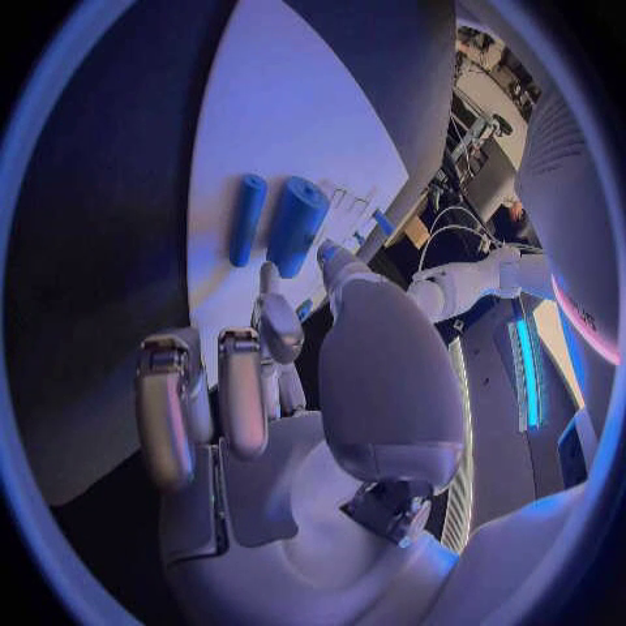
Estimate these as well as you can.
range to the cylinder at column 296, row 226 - 10.9 cm
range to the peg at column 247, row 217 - 8.8 cm
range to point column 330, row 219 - 16.4 cm
